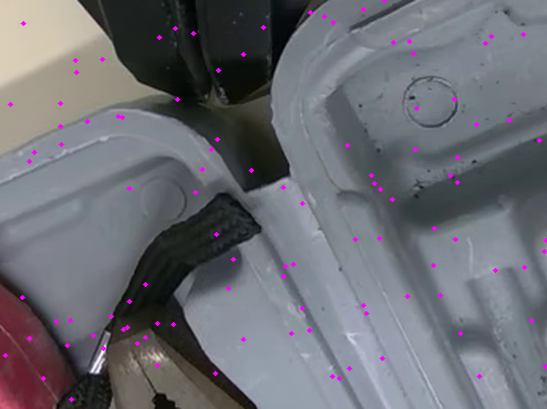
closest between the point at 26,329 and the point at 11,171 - the point at 11,171
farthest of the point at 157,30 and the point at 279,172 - the point at 279,172
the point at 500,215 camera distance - 3.2 inches
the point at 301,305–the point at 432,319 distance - 0.7 inches
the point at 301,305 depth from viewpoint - 3.6 inches
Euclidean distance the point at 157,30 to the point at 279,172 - 1.2 inches
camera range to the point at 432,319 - 3.3 inches
